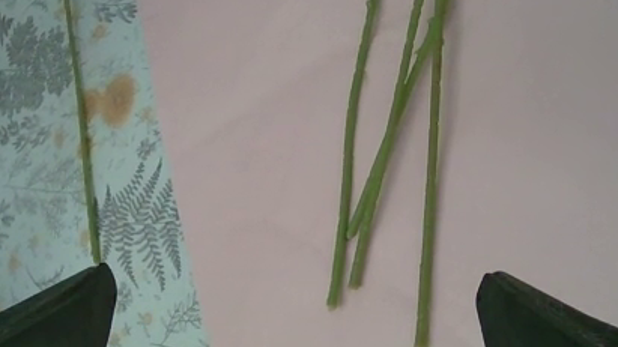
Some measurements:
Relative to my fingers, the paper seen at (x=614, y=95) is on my right.
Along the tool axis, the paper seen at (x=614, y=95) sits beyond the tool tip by 136 mm.
